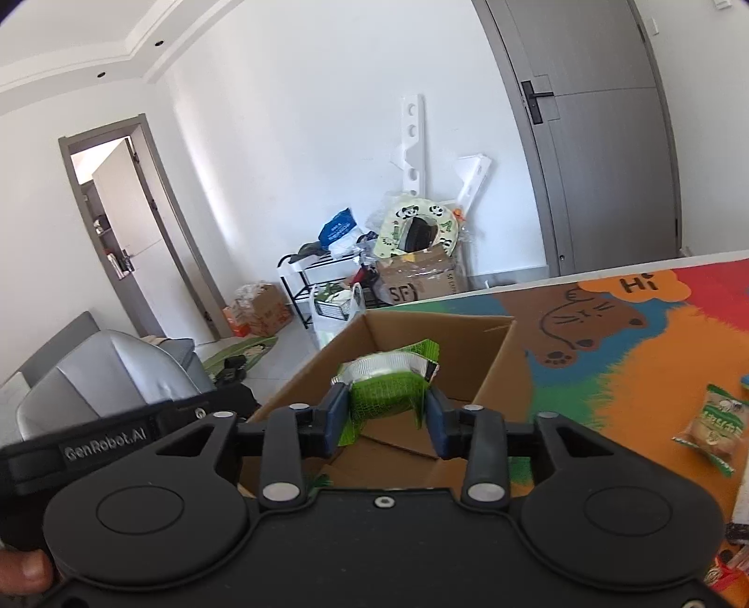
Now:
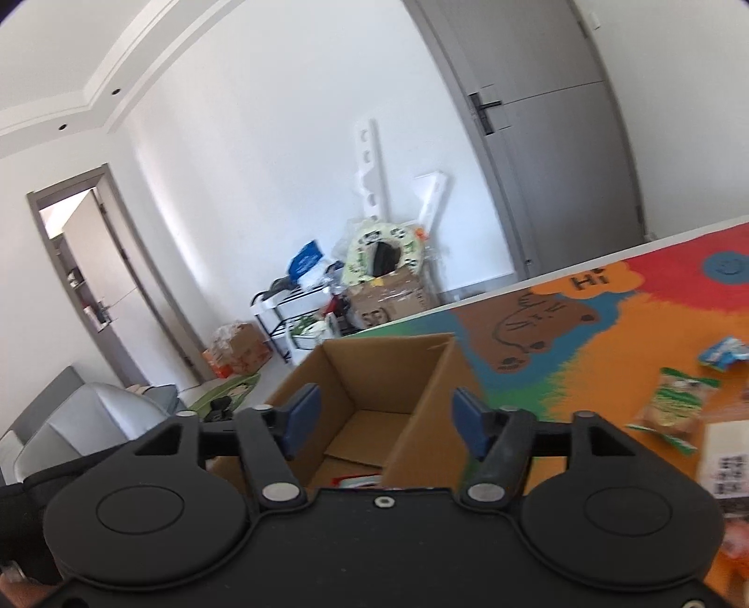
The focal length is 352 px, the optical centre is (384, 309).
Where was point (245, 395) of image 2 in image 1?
[260, 356]
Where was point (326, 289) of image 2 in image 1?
[356, 258]
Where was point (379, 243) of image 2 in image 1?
[415, 219]
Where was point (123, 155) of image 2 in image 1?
[161, 107]
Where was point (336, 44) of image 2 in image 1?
[391, 16]
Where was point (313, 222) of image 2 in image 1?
[346, 192]
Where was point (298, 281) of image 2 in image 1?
[328, 247]
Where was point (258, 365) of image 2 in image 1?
[277, 327]
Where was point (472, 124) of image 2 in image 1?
[521, 111]
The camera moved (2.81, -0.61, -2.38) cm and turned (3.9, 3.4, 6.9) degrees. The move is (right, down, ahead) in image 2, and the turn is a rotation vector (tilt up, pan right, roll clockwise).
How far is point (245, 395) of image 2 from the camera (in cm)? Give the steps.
Same point in image 1: (260, 356)
Lens distortion: too large to triangulate
Estimated depth ≈ 215.8 cm
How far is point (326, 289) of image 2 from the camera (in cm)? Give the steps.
Same point in image 1: (356, 258)
Lens distortion: small
With the camera's turn undone = (356, 258) rotated by (-3.9, -3.4, -6.9) degrees = (331, 287)
Parallax in x = 331 - 326 = 5 px, too small to triangulate
Estimated depth ≈ 183.3 cm
